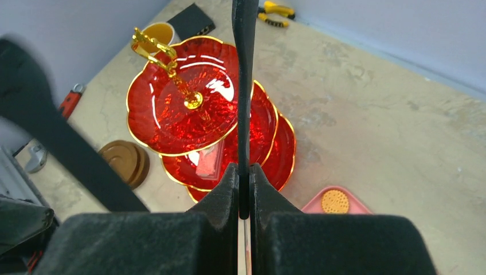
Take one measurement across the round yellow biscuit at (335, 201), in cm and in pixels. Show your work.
Physical size ≈ 4.5 cm
Opposite edges: (321, 201), (348, 201)
Apparent size = 348 - 321 = 27 px
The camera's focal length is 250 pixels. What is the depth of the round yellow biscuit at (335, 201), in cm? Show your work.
Depth = focal length × physical size / apparent size = 250 × 4.5 / 27 = 41.7 cm
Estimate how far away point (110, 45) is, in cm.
70.7
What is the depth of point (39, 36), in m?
0.577
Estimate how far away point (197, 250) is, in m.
0.033
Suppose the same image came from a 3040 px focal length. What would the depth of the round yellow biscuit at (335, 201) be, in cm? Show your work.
Depth = focal length × physical size / apparent size = 3040 × 4.5 / 27 = 506.7 cm
